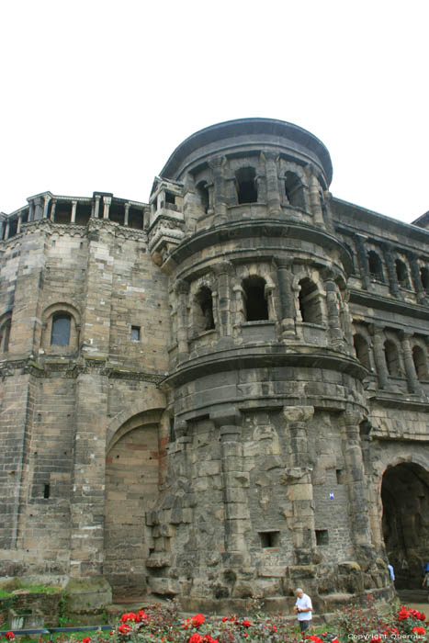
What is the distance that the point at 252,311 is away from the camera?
65.5ft

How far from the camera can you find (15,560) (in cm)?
1511

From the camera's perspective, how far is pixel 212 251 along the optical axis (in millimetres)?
17797

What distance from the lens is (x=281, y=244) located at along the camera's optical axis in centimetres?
1734

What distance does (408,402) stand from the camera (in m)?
20.6

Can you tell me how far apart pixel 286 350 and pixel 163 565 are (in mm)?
7420

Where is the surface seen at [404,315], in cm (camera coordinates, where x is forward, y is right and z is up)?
(2295, 821, 26)

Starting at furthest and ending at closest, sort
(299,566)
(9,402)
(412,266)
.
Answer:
(412,266) → (9,402) → (299,566)

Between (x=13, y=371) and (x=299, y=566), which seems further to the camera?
(x=13, y=371)

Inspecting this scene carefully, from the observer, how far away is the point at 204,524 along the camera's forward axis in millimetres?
15000

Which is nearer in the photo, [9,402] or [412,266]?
[9,402]

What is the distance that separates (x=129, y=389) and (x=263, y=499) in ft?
20.0

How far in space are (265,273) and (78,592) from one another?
35.3ft

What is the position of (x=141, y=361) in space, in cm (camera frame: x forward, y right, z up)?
(1886, -258, -142)

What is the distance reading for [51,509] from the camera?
52.4 ft

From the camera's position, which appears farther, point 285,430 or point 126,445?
point 126,445

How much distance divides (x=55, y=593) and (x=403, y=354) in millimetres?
15768

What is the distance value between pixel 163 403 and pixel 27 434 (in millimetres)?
4558

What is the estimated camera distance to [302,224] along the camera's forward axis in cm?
1738

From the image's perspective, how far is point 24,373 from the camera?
56.1 ft

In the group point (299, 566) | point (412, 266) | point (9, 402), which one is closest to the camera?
point (299, 566)

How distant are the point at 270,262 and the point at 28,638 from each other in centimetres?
1201

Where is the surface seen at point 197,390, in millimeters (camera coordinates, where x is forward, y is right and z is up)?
(16453, -540, -2147)
